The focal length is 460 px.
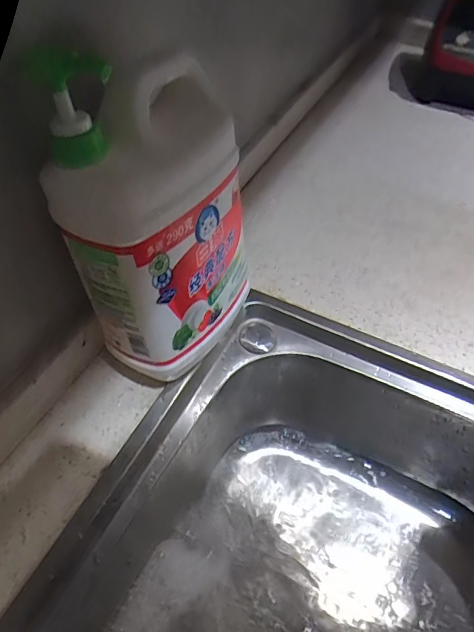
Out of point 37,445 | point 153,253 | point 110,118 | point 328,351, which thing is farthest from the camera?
point 328,351

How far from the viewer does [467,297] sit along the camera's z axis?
20.40 inches

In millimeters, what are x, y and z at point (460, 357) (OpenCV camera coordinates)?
(226, 42, 466)

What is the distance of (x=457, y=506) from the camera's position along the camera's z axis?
515 mm

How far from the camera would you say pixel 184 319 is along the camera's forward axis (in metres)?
0.369

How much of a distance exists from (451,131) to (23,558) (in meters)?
0.782

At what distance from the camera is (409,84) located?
2.952 feet

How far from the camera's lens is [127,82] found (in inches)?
11.26

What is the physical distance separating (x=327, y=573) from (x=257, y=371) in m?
0.221

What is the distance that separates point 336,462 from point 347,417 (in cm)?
7.3

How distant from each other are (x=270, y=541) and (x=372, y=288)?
0.971 feet

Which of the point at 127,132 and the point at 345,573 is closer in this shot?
the point at 127,132

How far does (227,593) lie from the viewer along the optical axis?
0.431 meters

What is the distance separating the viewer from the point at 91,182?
0.286m

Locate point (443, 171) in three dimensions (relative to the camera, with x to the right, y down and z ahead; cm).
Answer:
(30.9, -21.5, 68.8)

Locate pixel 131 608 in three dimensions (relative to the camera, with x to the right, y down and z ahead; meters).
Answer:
(-0.094, 0.261, 0.411)

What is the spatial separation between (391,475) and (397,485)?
0.013 m

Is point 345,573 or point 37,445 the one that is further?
point 345,573

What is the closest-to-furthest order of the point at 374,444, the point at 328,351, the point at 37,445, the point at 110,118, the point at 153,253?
the point at 110,118 < the point at 153,253 < the point at 37,445 < the point at 328,351 < the point at 374,444

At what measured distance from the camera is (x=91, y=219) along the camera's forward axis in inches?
11.71

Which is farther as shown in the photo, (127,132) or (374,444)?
(374,444)

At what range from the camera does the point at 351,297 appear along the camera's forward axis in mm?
512

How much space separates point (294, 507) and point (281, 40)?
0.769 metres
